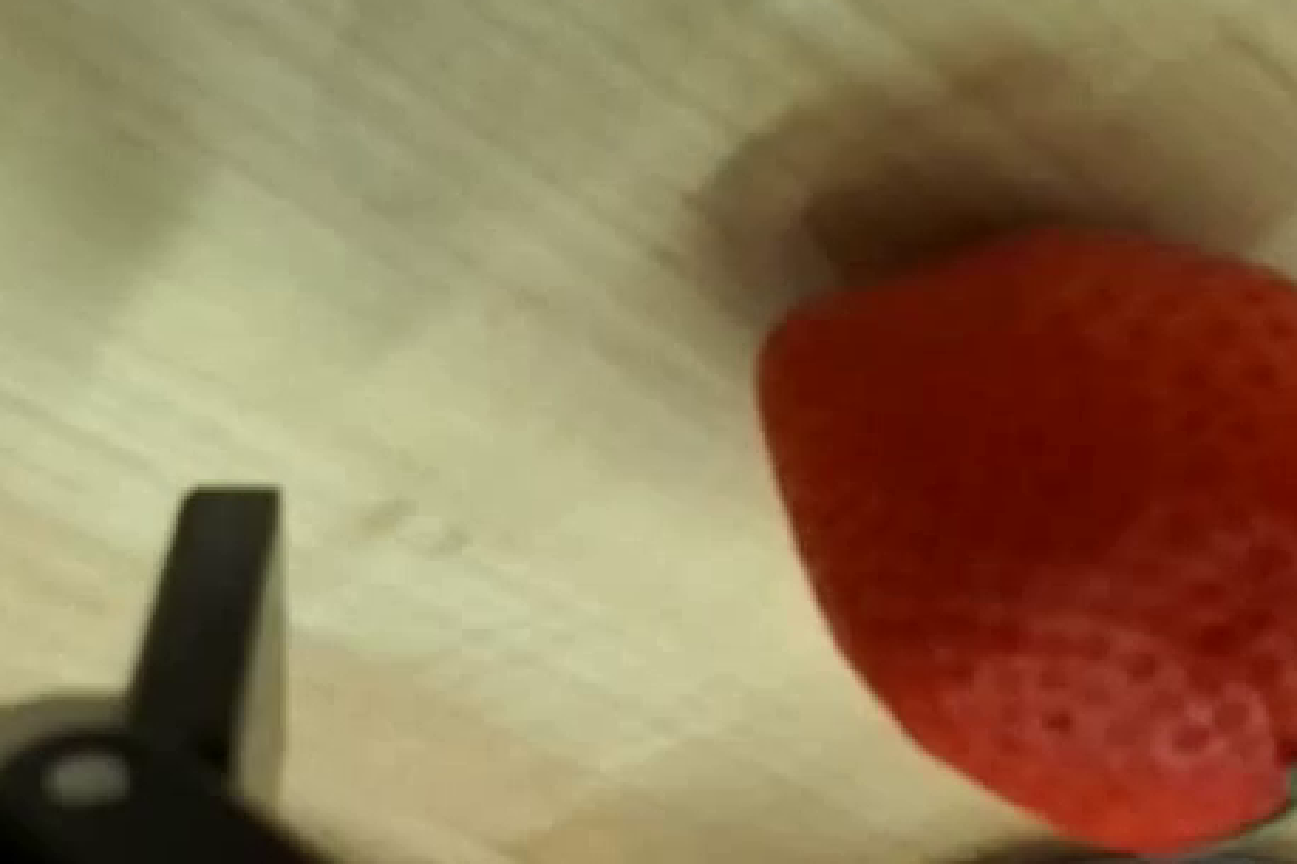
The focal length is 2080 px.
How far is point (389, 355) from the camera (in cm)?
17.9
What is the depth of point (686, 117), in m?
0.15
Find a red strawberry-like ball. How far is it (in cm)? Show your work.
Pixel: (1108, 545)
Opposite edges: (1025, 227), (1239, 836)
Size in pixels = √((1239 - 1025)² + (836 - 227)²) = 646 px
Physical size ≈ 4.5 cm
Distance = focal length · physical size / size in pixels = 2080 · 4.5 / 646 = 14.5 cm
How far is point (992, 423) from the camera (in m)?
0.14
